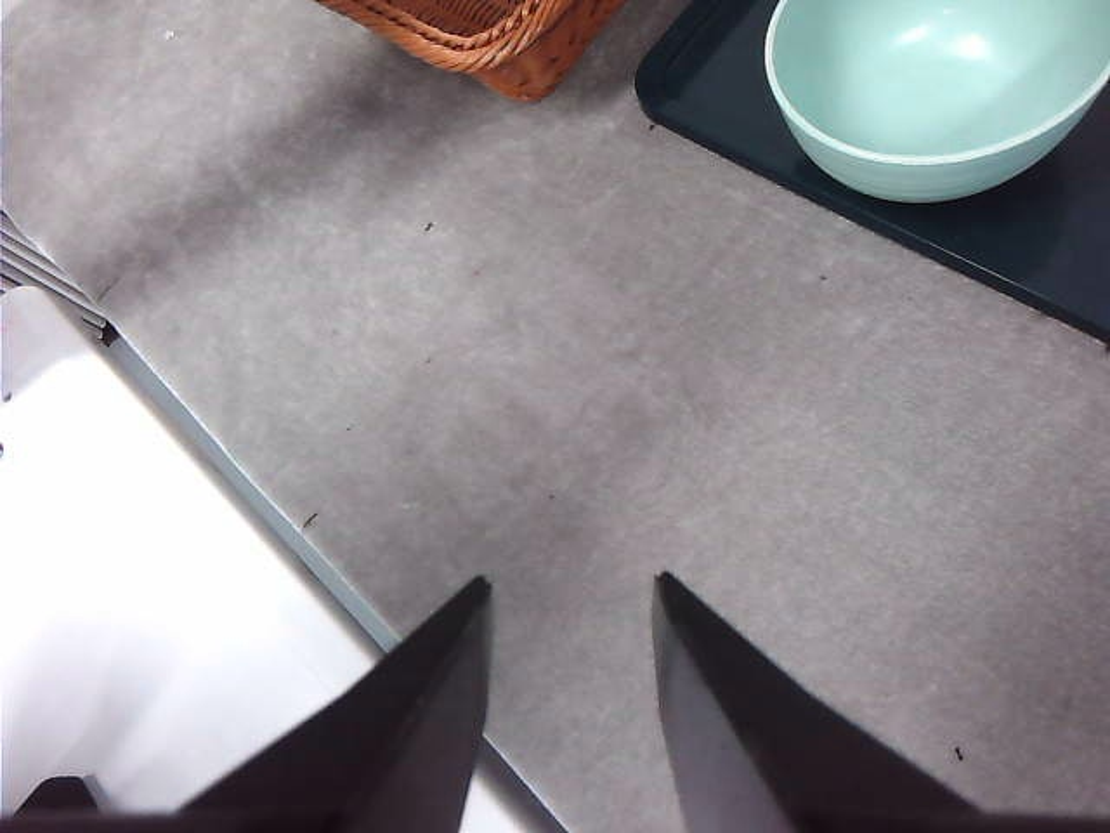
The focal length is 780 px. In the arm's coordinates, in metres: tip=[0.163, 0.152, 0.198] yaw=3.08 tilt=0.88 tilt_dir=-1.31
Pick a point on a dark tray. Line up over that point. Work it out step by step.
Dark tray: pixel (1031, 238)
Going straight down, the gripper lands at: (747, 708)
Gap right in the image ≈ 0.122 m
Gap up in the image ≈ 0.166 m
Image right, in the arm's axes = (cos(yaw), sin(yaw)) = (cos(3.08), sin(3.08)) = (-0.998, 0.062)
Image up, in the arm's axes = (-sin(yaw), cos(yaw)) = (-0.062, -0.998)
Move = gap right × image right + gap up × image up = 0.122 × (-0.998, 0.062) + 0.166 × (-0.062, -0.998) = (-0.132, -0.158) m
New position = tip + move = (0.163, 0.152) + (-0.132, -0.158) = (0.031, -0.006) m
Length of the move = √((-0.132)² + (-0.158)²) = 0.206 m
Lined up before moving (within 0.02 m)? 0.206 ≥ 0.02, so no
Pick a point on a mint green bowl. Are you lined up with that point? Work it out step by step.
Mint green bowl: pixel (920, 99)
Going straight down, the gripper lands at: (747, 708)
Gap right in the image ≈ 0.095 m
Gap up in the image ≈ 0.241 m
Image right, in the arm's axes = (cos(yaw), sin(yaw)) = (cos(3.08), sin(3.08)) = (-0.998, 0.062)
Image up, in the arm's axes = (-sin(yaw), cos(yaw)) = (-0.062, -0.998)
Move = gap right × image right + gap up × image up = 0.095 × (-0.998, 0.062) + 0.241 × (-0.062, -0.998) = (-0.110, -0.235) m
New position = tip + move = (0.163, 0.152) + (-0.110, -0.235) = (0.053, -0.083) m
Length of the move = √((-0.110)² + (-0.235)²) = 0.259 m
Lined up (within 0.02 m)? 0.259 ≥ 0.02, so no
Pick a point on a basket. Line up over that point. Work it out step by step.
Basket: pixel (517, 44)
Going straight down, the gripper lands at: (747, 708)
Gap right in the image ≈ -0.064 m
Gap up in the image ≈ 0.266 m
Image right, in the arm's axes = (cos(yaw), sin(yaw)) = (cos(3.08), sin(3.08)) = (-0.998, 0.062)
Image up, in the arm's axes = (-sin(yaw), cos(yaw)) = (-0.062, -0.998)
Move = gap right × image right + gap up × image up = -0.064 × (-0.998, 0.062) + 0.266 × (-0.062, -0.998) = (0.047, -0.269) m
New position = tip + move = (0.163, 0.152) + (0.047, -0.269) = (0.210, -0.117) m
Length of the move = √(0.047² + (-0.269)²) = 0.273 m
Lined up before moving (within 0.02 m)? 0.273 ≥ 0.02, so no
